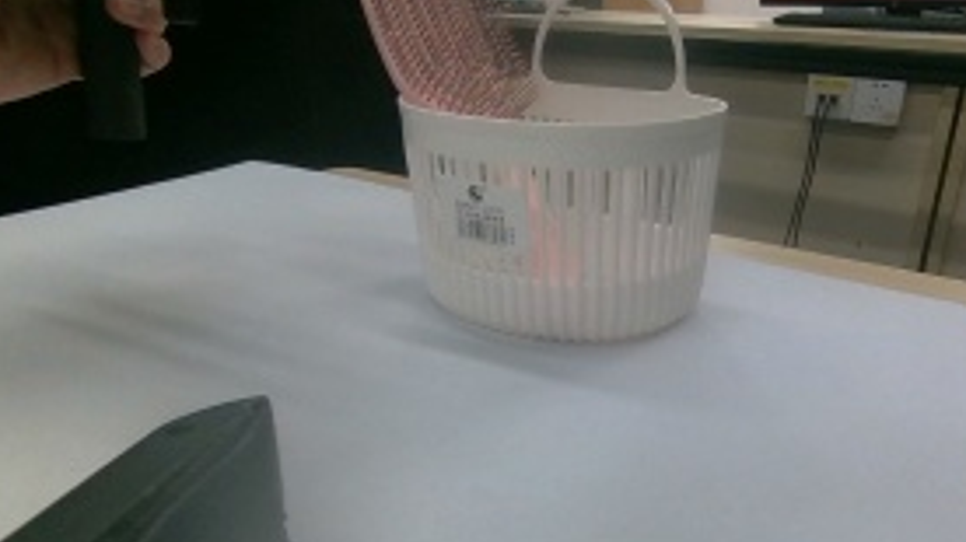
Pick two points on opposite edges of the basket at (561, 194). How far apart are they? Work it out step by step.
Physical span ~ 14.1 cm
Opposite edges: (414, 185), (719, 139)
Span in pixels = sqrt((719 - 414)**2 + (185 - 139)**2) = 308 px
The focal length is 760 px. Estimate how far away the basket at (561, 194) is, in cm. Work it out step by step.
Distance = focal length * physical span / span in pixels = 760 * 14.1 / 308 = 34.8 cm
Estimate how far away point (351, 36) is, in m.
1.216
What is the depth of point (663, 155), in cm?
31.9
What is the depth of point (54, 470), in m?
0.266
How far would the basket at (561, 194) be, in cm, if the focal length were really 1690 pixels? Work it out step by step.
Distance = focal length * physical span / span in pixels = 1690 * 14.1 / 308 = 77.4 cm
